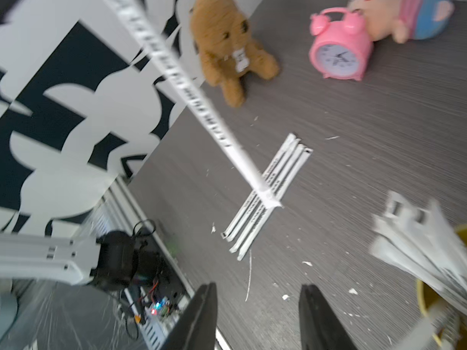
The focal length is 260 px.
Operator: need width of the pink alarm clock
Robot: 0.101 m
Operator: Guess how far the pink alarm clock is from the lens.
Robot: 0.458 m
